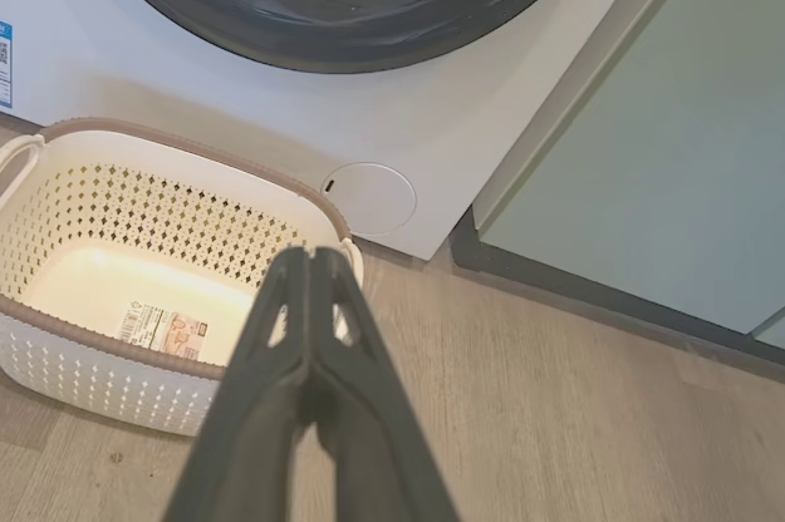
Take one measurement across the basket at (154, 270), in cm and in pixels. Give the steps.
Real size ≈ 25.8 cm
Endpoints: (106, 416), (197, 145)
Apparent size = √((197 − 106)² + (416 − 145)²) = 286 px
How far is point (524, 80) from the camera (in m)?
0.608
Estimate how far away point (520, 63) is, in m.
0.596
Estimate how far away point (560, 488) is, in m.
0.652
